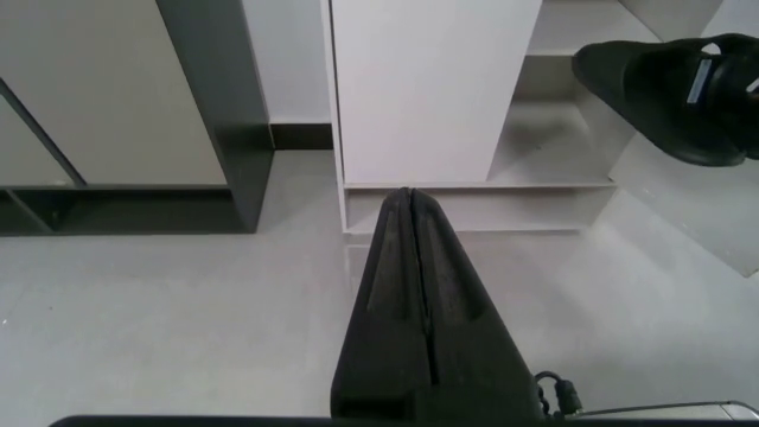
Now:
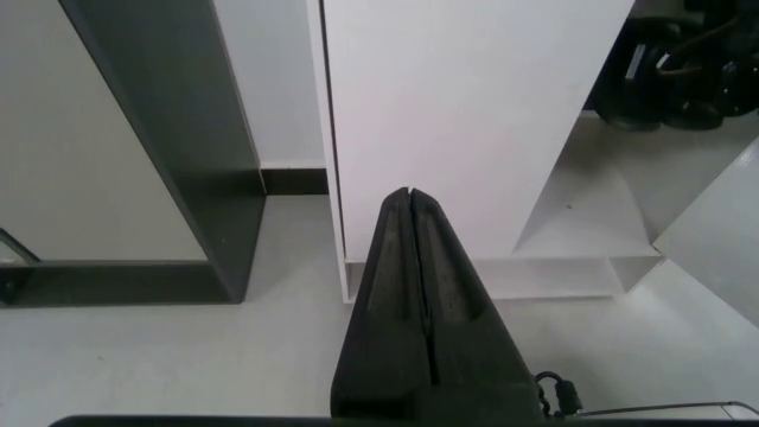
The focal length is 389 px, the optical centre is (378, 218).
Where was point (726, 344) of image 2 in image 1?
[675, 269]
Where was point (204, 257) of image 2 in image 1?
[226, 185]
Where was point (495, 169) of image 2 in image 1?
[466, 95]
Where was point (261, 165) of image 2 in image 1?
[271, 120]
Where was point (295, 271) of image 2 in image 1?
[301, 209]
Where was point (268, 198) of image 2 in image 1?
[276, 153]
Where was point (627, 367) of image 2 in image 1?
[589, 286]
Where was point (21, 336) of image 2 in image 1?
[67, 257]
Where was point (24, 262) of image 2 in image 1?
[73, 185]
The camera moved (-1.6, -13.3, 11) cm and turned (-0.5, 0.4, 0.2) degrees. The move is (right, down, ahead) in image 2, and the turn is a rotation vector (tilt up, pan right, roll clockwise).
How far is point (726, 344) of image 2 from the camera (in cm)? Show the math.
In image 1: (675, 269)
Lens distortion: small
Corrected for the turn = (675, 269) rotated by (0.5, -0.4, -0.2) degrees = (671, 264)
Parallax in y = 264 - 344 = -80 px
Pixels from centre = 264 - 218 = 46 px
Depth = (focal length * move down - pixels from centre * move ahead) / parallax = (389 * (-13.3) - 46 * 11) / (-80) = (-5173.7 - 506) / (-80) = -5679.7 / (-80) = 71.0 cm
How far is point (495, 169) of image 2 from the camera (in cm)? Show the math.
In image 1: (466, 95)
Lens distortion: small
Corrected for the turn = (466, 95) rotated by (0.5, -0.4, -0.2) degrees = (463, 91)
Parallax in y = 91 - 169 = -78 px
Pixels from centre = 91 - 218 = -127 px
Depth = (focal length * move down - pixels from centre * move ahead) / parallax = (389 * (-13.3) - (-127) * 11) / (-78) = (-5173.7 - (-1397)) / (-78) = -3776.7 / (-78) = 48.4 cm
